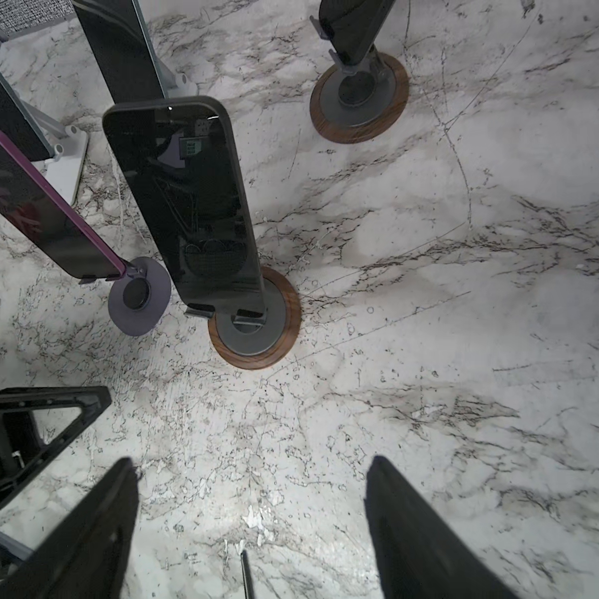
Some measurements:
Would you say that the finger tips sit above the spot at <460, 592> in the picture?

Yes.

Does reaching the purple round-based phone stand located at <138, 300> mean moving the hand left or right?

From what I can see, left.

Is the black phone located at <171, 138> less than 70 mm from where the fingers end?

no

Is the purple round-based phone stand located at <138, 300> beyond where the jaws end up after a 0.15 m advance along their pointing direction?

yes

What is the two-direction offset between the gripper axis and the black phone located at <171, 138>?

To line the gripper up with the black phone located at <171, 138> in its own frame, it should move 41 mm to the left and 76 mm up.

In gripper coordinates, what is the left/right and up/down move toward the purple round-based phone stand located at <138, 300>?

Go 131 mm to the left and 93 mm down.

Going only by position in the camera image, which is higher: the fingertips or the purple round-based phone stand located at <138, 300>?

In the camera image, the purple round-based phone stand located at <138, 300> appears higher than the fingertips.

